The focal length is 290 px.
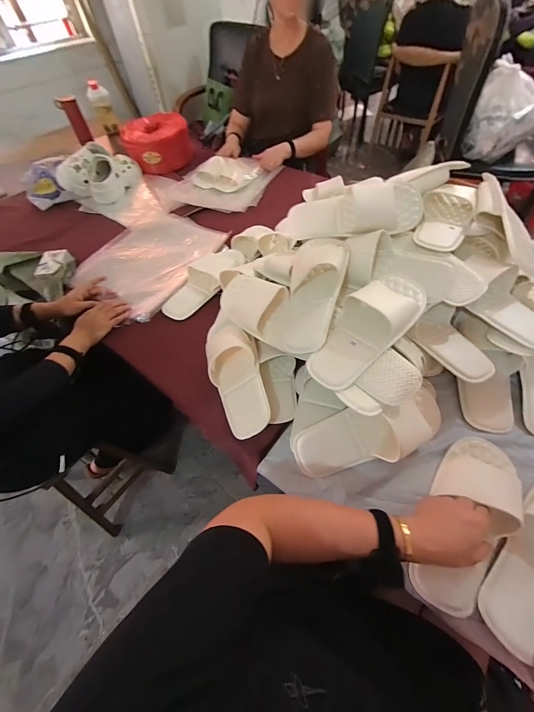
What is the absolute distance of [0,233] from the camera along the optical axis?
105.1cm

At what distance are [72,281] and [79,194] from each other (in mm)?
484

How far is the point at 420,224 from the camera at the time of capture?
0.641 metres

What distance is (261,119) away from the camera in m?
1.327

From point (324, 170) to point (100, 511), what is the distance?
5.605 feet

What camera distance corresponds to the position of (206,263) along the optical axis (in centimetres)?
80.9

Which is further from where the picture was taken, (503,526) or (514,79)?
(514,79)

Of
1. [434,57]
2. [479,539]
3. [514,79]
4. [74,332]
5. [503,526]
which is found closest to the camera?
[479,539]

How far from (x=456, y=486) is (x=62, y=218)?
142.6cm

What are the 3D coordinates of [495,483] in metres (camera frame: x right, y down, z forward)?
(0.364, 0.203, 0.457)

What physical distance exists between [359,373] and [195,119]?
2.359 meters

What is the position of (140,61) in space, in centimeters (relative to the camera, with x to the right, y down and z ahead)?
(-83.4, -194.2, 195.3)

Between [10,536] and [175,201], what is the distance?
1.357m

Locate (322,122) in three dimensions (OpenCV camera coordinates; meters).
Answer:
(0.228, -0.959, 1.211)

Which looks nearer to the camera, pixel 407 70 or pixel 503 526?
pixel 503 526

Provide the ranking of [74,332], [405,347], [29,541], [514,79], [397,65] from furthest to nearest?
[397,65], [514,79], [29,541], [74,332], [405,347]

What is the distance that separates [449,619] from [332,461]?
0.851 feet

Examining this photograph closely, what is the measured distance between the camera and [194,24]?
183.2 centimetres

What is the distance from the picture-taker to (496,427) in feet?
1.760

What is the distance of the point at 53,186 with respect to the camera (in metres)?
1.139

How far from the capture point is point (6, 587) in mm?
984

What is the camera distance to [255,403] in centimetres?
55.5

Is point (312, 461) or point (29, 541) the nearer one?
point (312, 461)
